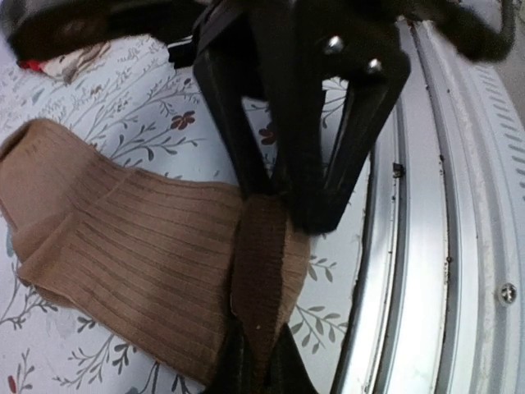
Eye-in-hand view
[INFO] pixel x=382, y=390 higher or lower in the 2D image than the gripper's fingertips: lower
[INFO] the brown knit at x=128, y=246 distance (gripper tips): 76 millimetres
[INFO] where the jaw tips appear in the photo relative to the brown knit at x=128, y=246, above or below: below
